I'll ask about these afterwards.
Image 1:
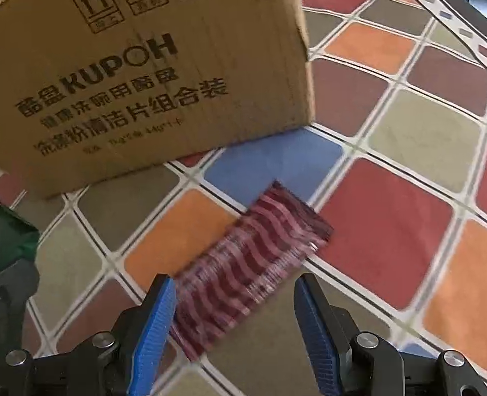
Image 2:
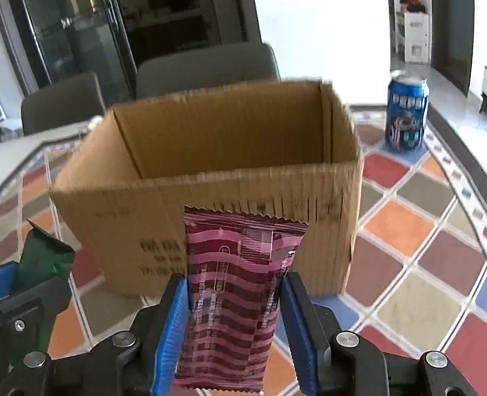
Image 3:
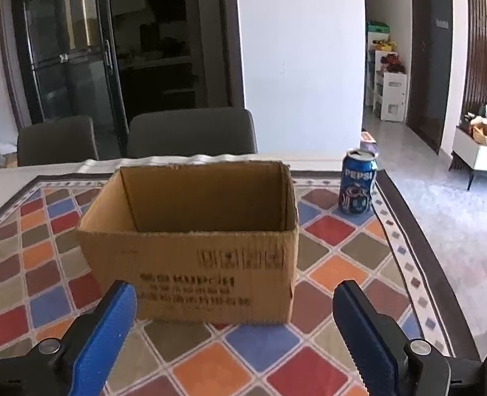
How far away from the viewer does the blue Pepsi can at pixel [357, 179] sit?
About 50.0 cm

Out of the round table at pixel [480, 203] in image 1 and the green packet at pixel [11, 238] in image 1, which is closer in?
The green packet

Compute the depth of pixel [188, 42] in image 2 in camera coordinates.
About 310.4 cm

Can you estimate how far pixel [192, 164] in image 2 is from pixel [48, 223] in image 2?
About 28.0 cm

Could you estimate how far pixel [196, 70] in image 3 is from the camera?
About 166.5 cm

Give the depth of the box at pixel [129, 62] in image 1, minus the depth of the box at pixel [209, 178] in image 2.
-4.9 cm

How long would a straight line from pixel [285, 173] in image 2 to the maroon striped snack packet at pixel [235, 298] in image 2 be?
About 8.1 cm

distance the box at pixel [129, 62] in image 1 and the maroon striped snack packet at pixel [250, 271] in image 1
About 11.8 cm

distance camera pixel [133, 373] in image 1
About 6.5 cm

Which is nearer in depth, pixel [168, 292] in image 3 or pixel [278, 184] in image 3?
Pixel [168, 292] in image 3

